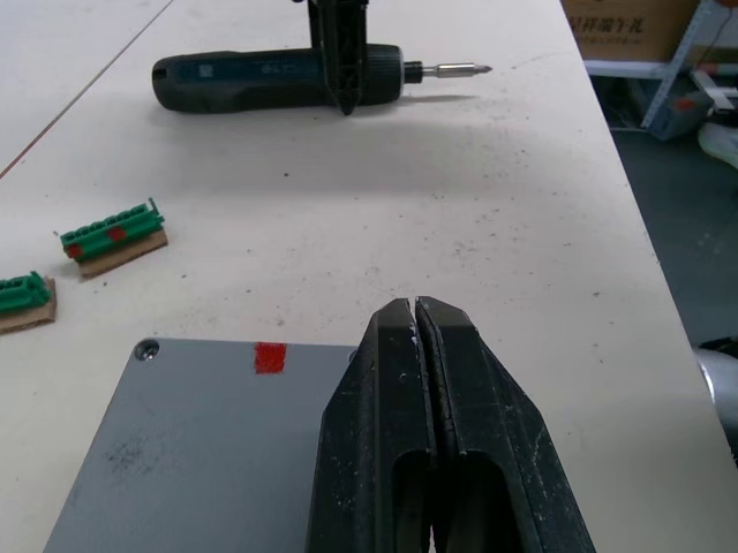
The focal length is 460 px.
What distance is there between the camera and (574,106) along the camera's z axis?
33.2cm

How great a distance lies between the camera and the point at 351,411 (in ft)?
0.211

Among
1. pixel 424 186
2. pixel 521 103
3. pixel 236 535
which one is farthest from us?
pixel 521 103

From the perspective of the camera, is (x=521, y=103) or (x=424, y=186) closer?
(x=424, y=186)

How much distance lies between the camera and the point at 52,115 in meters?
0.333

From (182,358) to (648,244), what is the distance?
237 mm

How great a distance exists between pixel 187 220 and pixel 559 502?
245mm

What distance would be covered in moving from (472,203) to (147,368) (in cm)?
19.3

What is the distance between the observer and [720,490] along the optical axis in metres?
0.163

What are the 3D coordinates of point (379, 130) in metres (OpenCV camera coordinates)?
(0.007, -0.098, 0.308)

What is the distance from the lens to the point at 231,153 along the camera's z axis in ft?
0.971

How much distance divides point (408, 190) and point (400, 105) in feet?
0.312

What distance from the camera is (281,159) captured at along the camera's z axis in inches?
11.41

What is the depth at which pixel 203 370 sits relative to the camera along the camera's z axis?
5.26 inches

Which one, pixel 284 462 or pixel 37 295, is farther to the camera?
pixel 37 295

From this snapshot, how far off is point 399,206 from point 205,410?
167mm

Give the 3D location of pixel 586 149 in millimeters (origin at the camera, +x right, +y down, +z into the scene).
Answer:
(143, -83, 297)

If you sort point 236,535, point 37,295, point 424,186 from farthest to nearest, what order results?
point 424,186 > point 37,295 > point 236,535

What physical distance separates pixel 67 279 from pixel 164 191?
76mm

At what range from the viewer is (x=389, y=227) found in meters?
0.250

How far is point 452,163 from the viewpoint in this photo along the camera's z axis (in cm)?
28.6

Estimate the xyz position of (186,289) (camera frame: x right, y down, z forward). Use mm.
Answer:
(-91, 8, 226)

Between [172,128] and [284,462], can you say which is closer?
[284,462]
